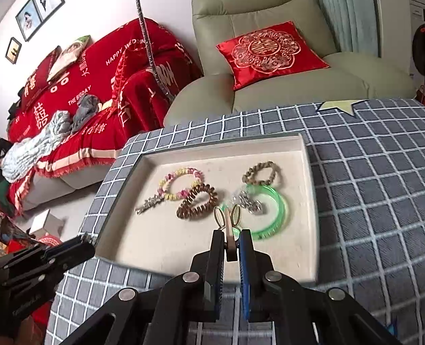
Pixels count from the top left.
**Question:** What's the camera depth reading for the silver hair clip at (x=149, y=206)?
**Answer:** 0.311 m

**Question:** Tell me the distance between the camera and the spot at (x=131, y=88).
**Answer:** 0.808 m

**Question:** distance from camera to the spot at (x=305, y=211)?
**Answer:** 0.226 m

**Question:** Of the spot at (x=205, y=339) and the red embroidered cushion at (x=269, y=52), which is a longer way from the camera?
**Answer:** the red embroidered cushion at (x=269, y=52)

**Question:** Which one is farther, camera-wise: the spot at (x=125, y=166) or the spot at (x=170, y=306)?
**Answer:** the spot at (x=125, y=166)

